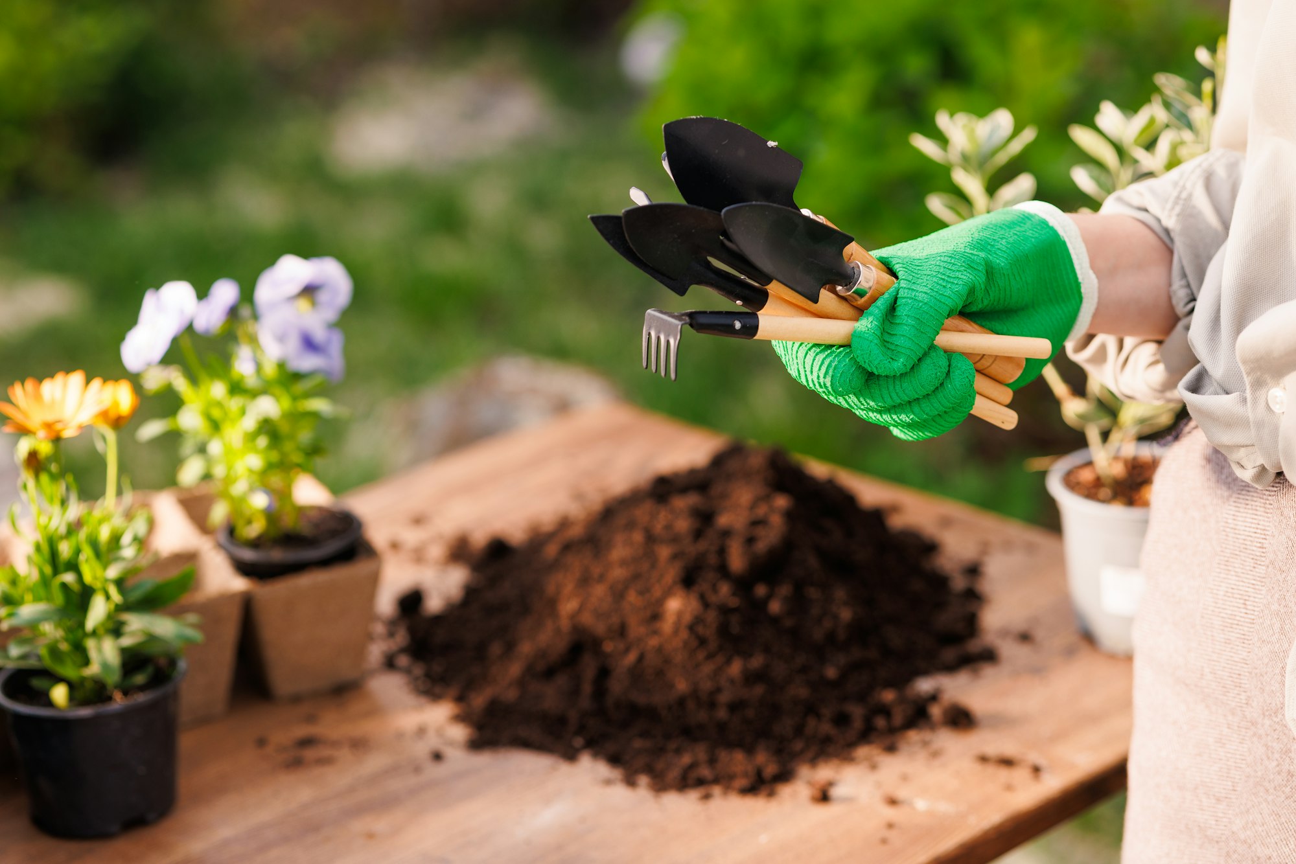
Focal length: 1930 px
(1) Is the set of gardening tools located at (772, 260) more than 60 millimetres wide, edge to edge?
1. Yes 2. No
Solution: 1. Yes
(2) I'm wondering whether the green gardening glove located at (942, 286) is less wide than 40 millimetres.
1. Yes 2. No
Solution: 2. No
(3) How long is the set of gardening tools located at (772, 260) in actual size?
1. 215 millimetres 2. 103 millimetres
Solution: 1. 215 millimetres
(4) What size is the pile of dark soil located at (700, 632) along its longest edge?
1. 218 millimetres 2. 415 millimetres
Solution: 2. 415 millimetres
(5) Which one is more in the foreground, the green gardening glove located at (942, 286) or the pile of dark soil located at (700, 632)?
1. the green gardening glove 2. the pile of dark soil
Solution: 1. the green gardening glove
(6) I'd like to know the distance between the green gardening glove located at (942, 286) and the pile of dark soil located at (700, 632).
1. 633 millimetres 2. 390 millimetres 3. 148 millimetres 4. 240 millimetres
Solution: 2. 390 millimetres
